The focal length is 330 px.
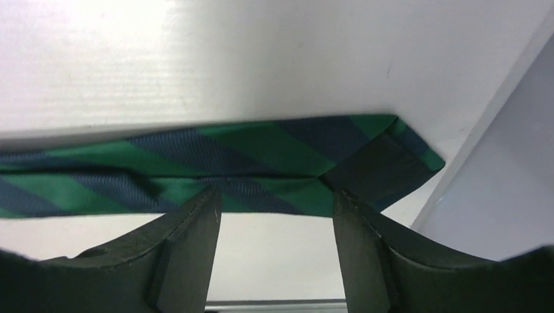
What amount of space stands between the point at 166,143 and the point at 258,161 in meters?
0.042

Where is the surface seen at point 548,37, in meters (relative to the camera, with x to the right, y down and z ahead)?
(0.100, -0.044, 0.116)

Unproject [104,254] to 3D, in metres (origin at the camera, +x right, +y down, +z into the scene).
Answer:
(-0.037, 0.021, 0.070)

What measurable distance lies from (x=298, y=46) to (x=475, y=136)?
0.333 ft

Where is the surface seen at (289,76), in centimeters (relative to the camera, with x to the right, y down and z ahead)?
(0.5, -3.0, 12.4)

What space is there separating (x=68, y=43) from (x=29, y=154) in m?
0.064

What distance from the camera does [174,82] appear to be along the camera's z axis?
12.5 centimetres

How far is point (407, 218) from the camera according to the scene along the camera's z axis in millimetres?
207

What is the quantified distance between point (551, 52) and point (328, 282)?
9.32 inches

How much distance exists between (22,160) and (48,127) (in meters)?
0.020

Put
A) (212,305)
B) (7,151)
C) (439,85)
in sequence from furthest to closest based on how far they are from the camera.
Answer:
(212,305) → (7,151) → (439,85)

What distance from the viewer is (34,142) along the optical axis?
149 millimetres

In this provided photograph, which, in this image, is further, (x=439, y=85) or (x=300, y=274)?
(x=300, y=274)

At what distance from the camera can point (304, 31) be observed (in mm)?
110

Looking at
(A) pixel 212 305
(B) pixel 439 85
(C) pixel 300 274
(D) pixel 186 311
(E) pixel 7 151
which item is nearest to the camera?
(D) pixel 186 311

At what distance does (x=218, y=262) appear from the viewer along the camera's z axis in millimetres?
253

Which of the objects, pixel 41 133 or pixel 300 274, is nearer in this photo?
pixel 41 133

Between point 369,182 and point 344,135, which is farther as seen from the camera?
point 369,182

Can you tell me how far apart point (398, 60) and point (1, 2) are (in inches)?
5.20

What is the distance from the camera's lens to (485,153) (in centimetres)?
16.7

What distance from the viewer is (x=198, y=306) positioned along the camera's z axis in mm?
108

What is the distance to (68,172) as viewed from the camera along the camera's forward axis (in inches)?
6.09

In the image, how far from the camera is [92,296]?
0.051 metres
